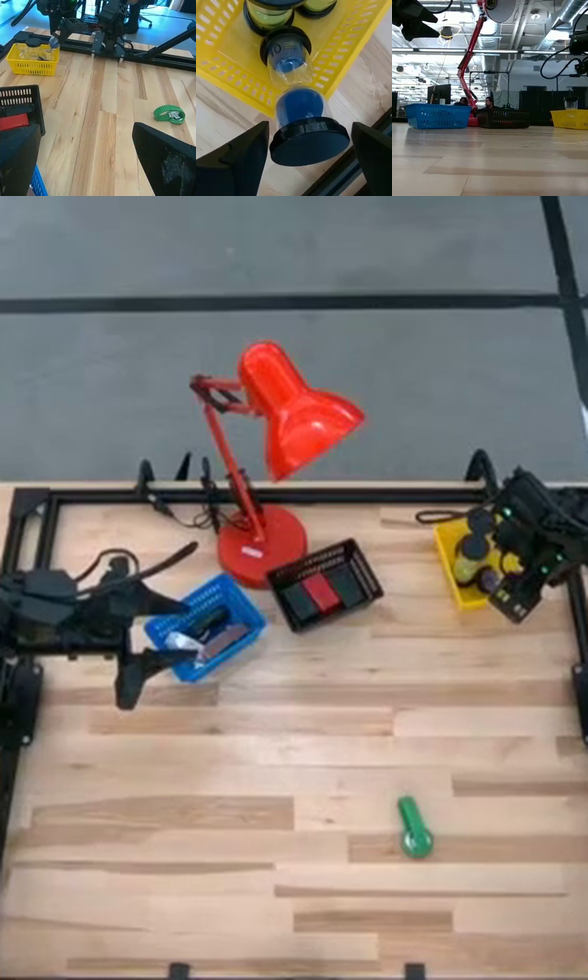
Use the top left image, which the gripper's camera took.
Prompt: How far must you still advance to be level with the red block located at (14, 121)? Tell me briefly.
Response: 25.1 cm in the pointing direction.

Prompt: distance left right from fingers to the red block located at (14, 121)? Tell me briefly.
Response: Looks like 13.9 cm left.

